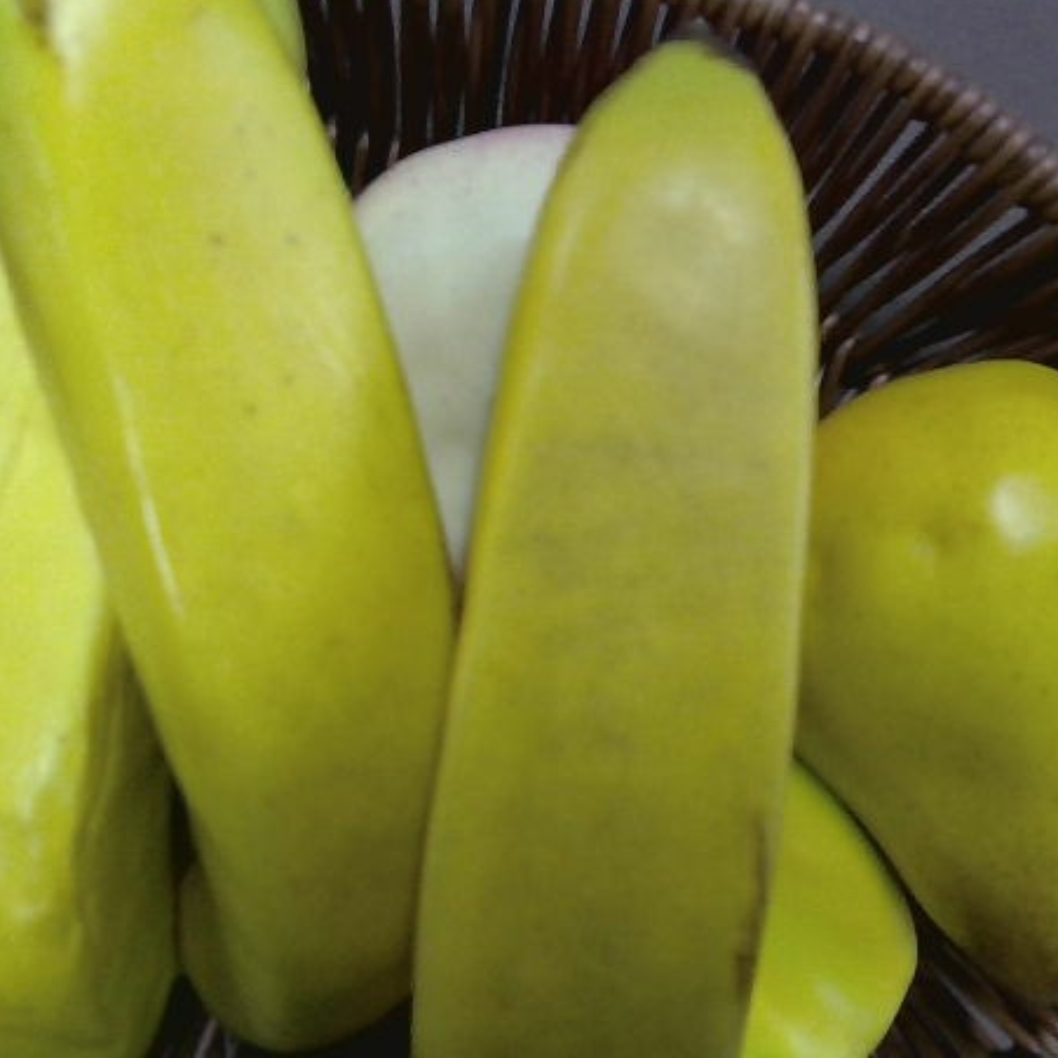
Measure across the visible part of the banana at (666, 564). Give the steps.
Physical size ≈ 3.5 cm
Endpoints: (475, 536), (800, 584)
Apparent size = √((800 - 475)² + (584 - 536)²) = 329 px
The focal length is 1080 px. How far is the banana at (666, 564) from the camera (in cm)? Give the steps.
Distance = focal length · physical size / apparent size = 1080 · 3.5 / 329 = 11.5 cm
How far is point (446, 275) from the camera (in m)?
0.14
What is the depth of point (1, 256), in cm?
11.2
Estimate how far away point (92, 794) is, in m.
0.14
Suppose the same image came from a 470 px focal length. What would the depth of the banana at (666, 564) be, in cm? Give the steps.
Distance = focal length · physical size / apparent size = 470 · 3.5 / 329 = 5.0 cm
